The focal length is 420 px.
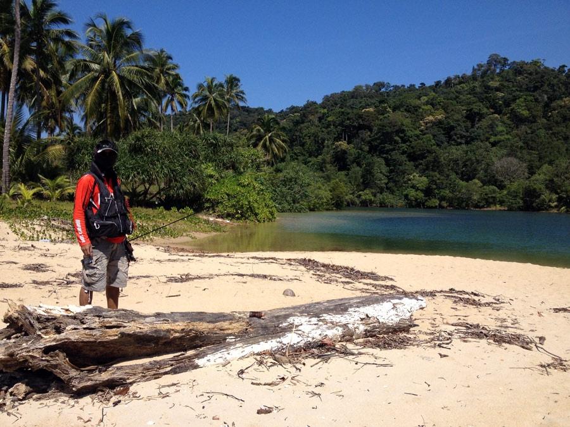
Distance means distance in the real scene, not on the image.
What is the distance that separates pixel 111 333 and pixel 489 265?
10792mm

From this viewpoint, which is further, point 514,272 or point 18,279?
point 514,272

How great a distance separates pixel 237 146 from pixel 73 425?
29.9m

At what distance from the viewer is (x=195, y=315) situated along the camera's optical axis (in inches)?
143

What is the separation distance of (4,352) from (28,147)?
22.4 metres

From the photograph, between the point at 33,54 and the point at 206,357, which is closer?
the point at 206,357

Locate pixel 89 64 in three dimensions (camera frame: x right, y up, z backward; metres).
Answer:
(-10.47, 7.98, -22.25)

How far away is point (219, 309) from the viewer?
210 inches

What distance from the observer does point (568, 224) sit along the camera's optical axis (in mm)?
30453

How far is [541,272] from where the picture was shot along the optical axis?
10383 mm

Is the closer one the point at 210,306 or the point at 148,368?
the point at 148,368

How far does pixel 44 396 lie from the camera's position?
2.90m

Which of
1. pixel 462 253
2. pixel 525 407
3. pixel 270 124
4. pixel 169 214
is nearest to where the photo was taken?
pixel 525 407

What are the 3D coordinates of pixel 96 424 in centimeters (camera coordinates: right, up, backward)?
(-118, -133, -261)

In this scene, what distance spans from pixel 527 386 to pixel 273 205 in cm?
2672

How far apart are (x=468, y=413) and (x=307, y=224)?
78.5 ft

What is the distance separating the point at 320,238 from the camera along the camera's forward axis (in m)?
19.1

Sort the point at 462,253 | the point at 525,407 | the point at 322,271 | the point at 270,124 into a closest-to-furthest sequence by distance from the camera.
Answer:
the point at 525,407, the point at 322,271, the point at 462,253, the point at 270,124

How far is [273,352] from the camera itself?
3.62 m

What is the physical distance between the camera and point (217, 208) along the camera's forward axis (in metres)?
26.0

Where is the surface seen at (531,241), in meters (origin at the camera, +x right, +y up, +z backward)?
(11.18, -1.29, -18.86)

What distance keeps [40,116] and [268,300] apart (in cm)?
2328

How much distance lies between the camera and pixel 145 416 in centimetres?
270
